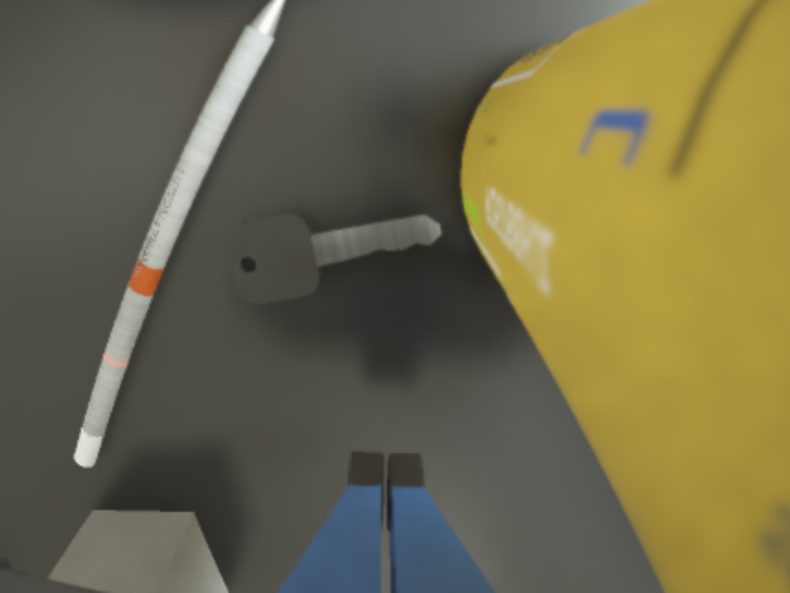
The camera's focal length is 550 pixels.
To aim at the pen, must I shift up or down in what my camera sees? up
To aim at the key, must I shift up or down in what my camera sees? up
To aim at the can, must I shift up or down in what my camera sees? up
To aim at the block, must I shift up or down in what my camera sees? down
